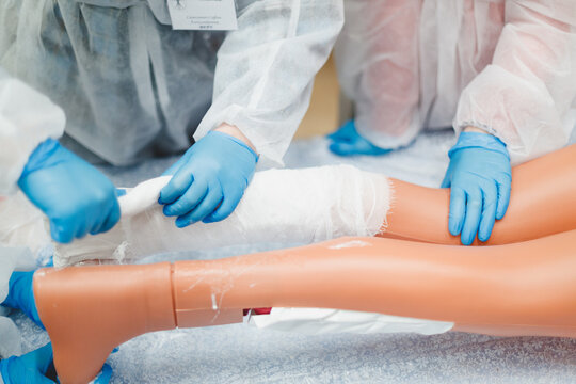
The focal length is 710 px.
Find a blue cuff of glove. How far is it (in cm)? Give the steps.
Position in the image: (479, 143)
Opposite edges: (457, 142), (505, 144)
Size in pixels = sqrt((505 - 457)^2 + (144 - 142)^2) = 48 px
Real size: about 6.8 cm
Depth = focal length * real size / size in pixels = 710 * 6.8 / 48 = 100.6 cm
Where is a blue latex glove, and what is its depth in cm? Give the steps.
Position in the image: (477, 185)
Opposite edges: (470, 243), (482, 133)
Size in pixels = sqrt((482 - 470)^2 + (243 - 133)^2) = 111 px
Real size: about 14.7 cm
Depth = focal length * real size / size in pixels = 710 * 14.7 / 111 = 94.0 cm
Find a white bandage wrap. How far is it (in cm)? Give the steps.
Position in the image: (250, 220)
Opposite edges: (58, 245), (387, 194)
Size in pixels = sqrt((387 - 58)^2 + (245 - 194)^2) = 333 px
Real size: about 42.0 cm
Depth = focal length * real size / size in pixels = 710 * 42.0 / 333 = 89.5 cm
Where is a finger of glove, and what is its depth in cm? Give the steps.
Position in the image: (488, 211)
Opposite edges: (484, 240), (491, 182)
Size in pixels = sqrt((491 - 484)^2 + (240 - 182)^2) = 58 px
Real size: about 7.5 cm
Depth = focal length * real size / size in pixels = 710 * 7.5 / 58 = 91.8 cm
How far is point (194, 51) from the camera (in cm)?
109.6
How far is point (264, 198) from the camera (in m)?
0.90
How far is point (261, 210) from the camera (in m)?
0.89
